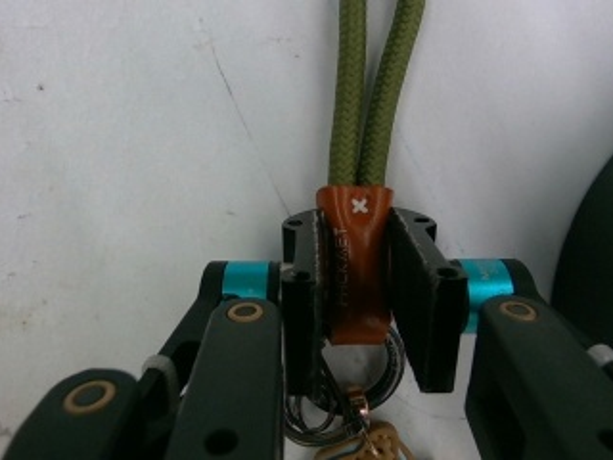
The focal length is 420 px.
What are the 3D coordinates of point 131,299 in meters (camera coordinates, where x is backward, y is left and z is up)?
(-0.114, 0.048, -0.019)

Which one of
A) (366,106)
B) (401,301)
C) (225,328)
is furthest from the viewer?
(366,106)

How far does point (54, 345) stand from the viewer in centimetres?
11.5

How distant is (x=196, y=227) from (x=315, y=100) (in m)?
0.047

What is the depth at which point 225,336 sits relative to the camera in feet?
0.198

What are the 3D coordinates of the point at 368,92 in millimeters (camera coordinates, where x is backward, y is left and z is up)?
(-110, -17, 36)

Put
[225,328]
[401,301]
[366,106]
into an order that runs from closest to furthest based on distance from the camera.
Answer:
[225,328]
[401,301]
[366,106]

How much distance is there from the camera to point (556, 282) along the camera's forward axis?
4.33 inches

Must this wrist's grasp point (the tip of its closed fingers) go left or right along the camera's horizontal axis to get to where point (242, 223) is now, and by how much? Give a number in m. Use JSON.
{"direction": "left", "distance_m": 0.028}

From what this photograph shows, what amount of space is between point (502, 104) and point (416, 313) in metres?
0.070

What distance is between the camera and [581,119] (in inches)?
4.35

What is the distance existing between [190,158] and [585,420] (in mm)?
101

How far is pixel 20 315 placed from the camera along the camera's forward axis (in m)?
0.116

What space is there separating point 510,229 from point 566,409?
0.073 m

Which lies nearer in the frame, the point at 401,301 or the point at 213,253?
the point at 401,301

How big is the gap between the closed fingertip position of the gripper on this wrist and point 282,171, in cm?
2.8

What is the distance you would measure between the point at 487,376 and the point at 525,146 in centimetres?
7.3

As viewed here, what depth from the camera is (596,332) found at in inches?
3.65

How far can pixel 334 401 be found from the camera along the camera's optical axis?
110 millimetres

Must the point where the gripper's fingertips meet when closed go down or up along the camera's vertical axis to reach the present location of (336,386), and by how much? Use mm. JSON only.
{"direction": "down", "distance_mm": 35}

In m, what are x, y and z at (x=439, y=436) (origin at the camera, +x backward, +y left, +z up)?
(-0.113, -0.036, -0.056)

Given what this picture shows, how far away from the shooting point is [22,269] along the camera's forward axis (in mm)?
116

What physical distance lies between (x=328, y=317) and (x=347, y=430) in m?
0.040

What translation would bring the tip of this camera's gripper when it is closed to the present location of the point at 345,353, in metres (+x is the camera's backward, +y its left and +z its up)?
(0.000, 0.000, -0.027)

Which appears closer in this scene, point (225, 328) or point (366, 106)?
point (225, 328)

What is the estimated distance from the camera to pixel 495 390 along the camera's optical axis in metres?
0.063

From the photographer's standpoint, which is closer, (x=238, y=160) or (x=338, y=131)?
(x=338, y=131)
